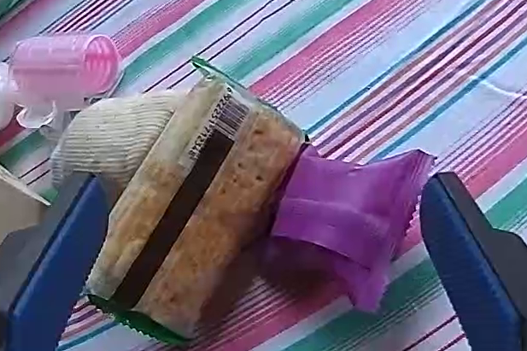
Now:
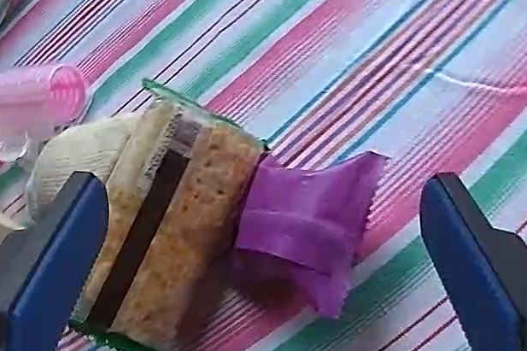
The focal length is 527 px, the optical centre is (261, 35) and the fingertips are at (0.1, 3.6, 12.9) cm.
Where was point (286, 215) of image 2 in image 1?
[330, 206]
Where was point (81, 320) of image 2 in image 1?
[106, 297]
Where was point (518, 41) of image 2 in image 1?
out of view
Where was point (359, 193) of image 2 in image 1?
[404, 190]
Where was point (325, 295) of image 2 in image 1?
[365, 289]
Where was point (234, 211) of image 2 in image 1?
[272, 198]
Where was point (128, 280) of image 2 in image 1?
[159, 259]
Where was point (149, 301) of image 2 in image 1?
[177, 282]
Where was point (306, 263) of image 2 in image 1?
[349, 255]
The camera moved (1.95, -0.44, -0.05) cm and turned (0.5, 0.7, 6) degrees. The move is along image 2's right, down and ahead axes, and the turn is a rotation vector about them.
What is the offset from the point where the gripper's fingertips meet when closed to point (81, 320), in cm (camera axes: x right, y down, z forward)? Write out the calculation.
In image 1: (106, 297)
Lens distortion: too large to triangulate
Depth by eye ≈ 16.9 cm
Right of the camera ≈ -6.8 cm
Down from the camera ≈ 10.8 cm
Offset = (right, down, depth) − fingertips = (-6.8, 10.8, 16.9) − (0.1, 3.6, 12.9) = (-6.9, 7.2, 4.0) cm
Between the fingers? no
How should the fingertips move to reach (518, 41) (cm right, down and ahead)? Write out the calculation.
In image 1: out of view, so can't triangulate
Depth by eye ≈ 20.0 cm
Right of the camera ≈ 10.7 cm
Down from the camera ≈ 0.3 cm
Offset = (right, down, depth) − fingertips = (10.7, 0.3, 20.0) − (0.1, 3.6, 12.9) = (10.6, -3.3, 7.1) cm
Between the fingers? no
